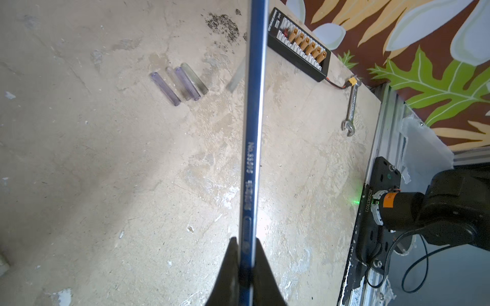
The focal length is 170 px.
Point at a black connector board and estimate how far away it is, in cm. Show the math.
Location: (283, 28)
Endpoints: (286, 59), (307, 33)
Size in the image = √((307 - 286)² + (59 - 33)²) = 33 px
Actual size ≈ 6.6 cm
Distance from the camera = focal length × actual size / size in the image = 170 × 6.6 / 33 = 34.0 cm
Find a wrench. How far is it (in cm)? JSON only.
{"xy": [347, 123], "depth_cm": 34.9}
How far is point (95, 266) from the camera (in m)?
0.171
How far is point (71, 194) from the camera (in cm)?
17.5
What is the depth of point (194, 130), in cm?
23.5
